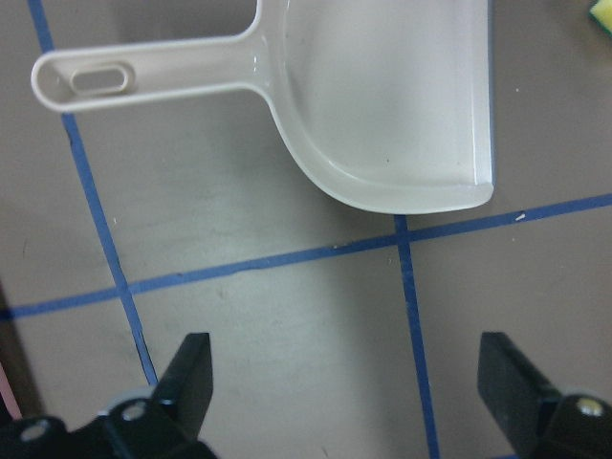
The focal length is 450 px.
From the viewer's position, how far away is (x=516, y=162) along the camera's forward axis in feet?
1.16

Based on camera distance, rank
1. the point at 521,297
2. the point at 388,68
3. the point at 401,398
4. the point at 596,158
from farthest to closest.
the point at 401,398
the point at 521,297
the point at 596,158
the point at 388,68

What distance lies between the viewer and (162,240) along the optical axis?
367mm

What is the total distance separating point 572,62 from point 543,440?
0.34 meters

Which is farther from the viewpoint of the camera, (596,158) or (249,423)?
(249,423)

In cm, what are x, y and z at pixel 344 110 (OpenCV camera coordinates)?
(2.3, -8.9, 33.8)

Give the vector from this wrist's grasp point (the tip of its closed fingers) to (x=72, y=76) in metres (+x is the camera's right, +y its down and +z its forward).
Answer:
(-0.149, -0.125, 0.094)

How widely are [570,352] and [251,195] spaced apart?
316 millimetres

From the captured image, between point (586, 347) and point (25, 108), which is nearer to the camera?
point (25, 108)

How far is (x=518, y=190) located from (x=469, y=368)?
16.5 cm

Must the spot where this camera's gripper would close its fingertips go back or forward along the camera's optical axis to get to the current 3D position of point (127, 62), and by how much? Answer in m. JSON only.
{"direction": "forward", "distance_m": 0.108}

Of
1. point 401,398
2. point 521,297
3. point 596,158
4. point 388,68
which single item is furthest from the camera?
point 401,398

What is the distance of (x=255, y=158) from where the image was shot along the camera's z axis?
350 mm

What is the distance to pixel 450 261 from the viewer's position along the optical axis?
0.38 metres

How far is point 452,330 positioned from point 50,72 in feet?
1.16

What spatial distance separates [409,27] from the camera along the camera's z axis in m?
0.32

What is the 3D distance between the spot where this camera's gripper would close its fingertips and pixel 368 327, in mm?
240

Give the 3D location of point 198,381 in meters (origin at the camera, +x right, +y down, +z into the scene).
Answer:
(-0.033, 0.043, 0.127)

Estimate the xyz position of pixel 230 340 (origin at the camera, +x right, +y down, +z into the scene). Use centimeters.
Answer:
(-7.3, 9.9, 39.3)

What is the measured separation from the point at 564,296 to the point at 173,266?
0.34 m

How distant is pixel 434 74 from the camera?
0.33 m

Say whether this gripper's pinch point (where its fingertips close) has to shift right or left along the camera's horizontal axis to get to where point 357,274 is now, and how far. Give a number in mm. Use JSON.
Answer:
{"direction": "right", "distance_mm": 25}

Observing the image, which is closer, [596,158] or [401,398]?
[596,158]

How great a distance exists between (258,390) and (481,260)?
22.8cm

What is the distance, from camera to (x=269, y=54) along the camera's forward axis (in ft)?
1.06

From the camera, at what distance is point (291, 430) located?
16.50 inches

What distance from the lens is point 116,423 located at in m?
0.09
